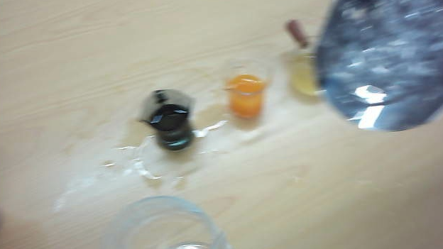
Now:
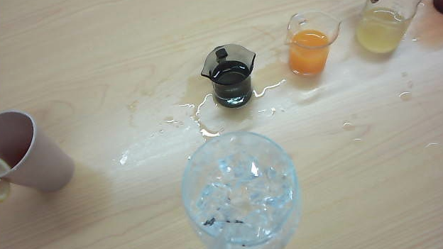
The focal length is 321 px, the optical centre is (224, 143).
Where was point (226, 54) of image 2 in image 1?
[163, 99]
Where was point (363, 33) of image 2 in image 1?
[297, 77]
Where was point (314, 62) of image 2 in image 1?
[250, 106]
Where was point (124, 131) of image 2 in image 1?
[59, 178]
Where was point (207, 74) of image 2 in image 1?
[145, 118]
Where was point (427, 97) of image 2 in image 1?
[355, 137]
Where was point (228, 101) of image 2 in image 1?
[170, 144]
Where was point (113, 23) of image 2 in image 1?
[50, 62]
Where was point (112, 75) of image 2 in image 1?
[47, 117]
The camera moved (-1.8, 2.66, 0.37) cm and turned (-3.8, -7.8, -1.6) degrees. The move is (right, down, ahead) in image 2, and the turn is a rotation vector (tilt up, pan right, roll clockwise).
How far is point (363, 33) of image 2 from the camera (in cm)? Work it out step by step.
Match in image 1: (297, 77)
Lens distortion: small
With the camera's turn undone = (297, 77) rotated by (3.8, 7.8, 1.6) degrees = (349, 54)
Shift in y = 54 - 33 = 21 px
Pixels from centre = 54 - 143 = -89 px
Depth = (focal length * move down - pixels from centre * move ahead) / shift = (321 * 2.66 - (-89) * 0.37) / 21 = (853.86 - (-32.93)) / 21 = 886.79 / 21 = 42.2 cm
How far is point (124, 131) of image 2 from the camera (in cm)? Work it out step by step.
Match in image 1: (59, 178)
Lens distortion: small
With the camera's turn undone = (59, 178) rotated by (3.8, 7.8, 1.6) degrees = (111, 151)
Shift in y = 151 - 131 = 20 px
Pixels from centre = 151 - 143 = 8 px
Depth = (focal length * move down - pixels from centre * move ahead) / shift = (321 * 2.66 - 8 * 0.37) / 20 = (853.86 - 2.96) / 20 = 850.9 / 20 = 42.5 cm
